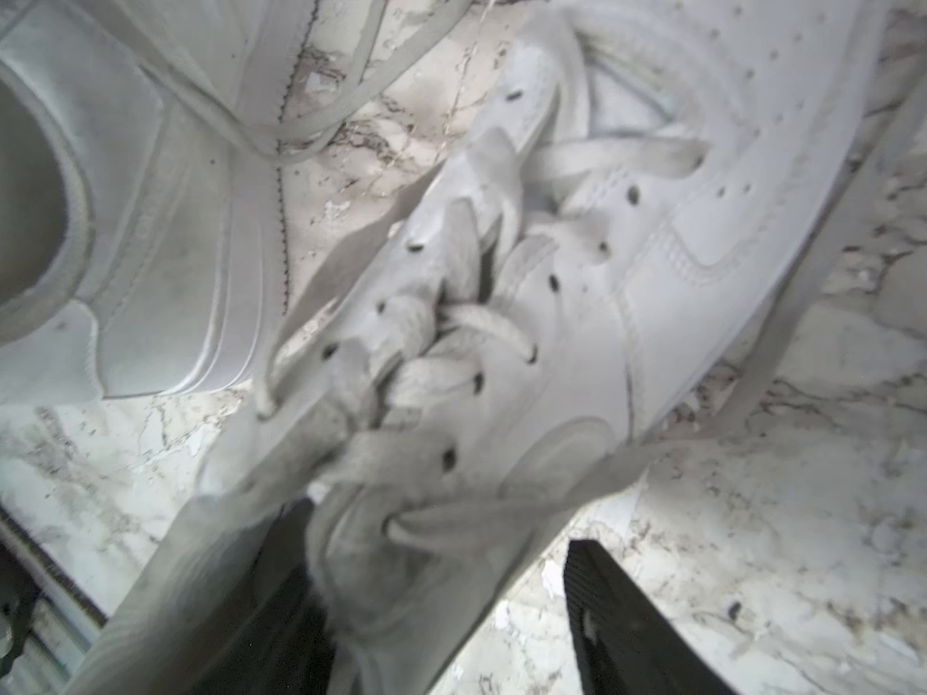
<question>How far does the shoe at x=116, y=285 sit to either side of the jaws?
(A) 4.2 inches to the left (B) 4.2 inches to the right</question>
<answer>(A) 4.2 inches to the left</answer>
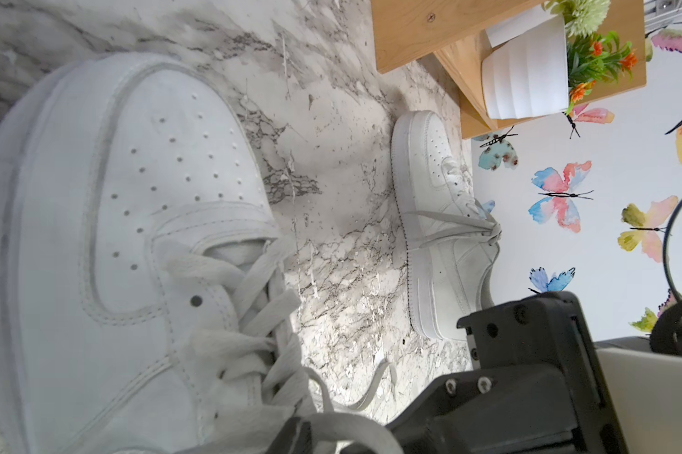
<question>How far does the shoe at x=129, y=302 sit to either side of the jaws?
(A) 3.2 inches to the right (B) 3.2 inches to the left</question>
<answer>(B) 3.2 inches to the left</answer>
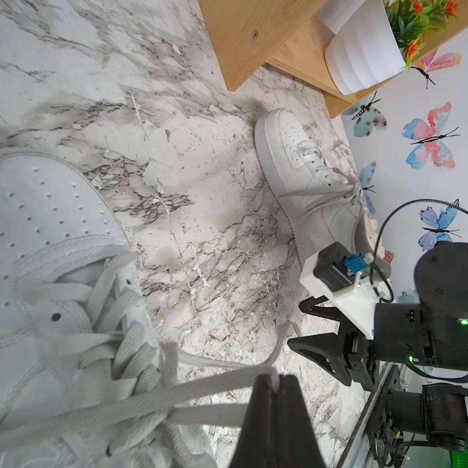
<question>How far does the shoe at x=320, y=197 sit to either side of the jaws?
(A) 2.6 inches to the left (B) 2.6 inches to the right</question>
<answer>(B) 2.6 inches to the right</answer>
